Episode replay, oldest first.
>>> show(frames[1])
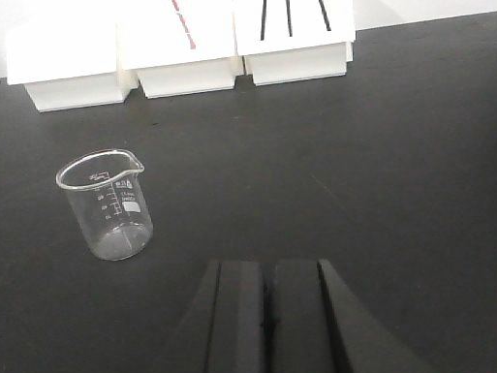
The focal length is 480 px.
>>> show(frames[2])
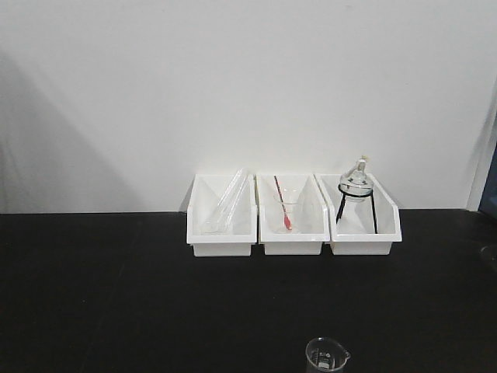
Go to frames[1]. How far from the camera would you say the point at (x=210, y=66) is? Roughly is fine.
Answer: Maybe 0.65 m.
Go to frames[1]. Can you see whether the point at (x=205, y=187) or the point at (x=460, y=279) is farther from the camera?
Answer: That's the point at (x=205, y=187).
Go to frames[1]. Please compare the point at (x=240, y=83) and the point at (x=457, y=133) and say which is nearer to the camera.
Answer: The point at (x=457, y=133) is in front.
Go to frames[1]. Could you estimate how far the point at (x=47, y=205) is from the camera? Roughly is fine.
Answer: Depth: 0.48 m.
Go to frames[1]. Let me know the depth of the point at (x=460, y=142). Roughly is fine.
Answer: That's 0.46 m.
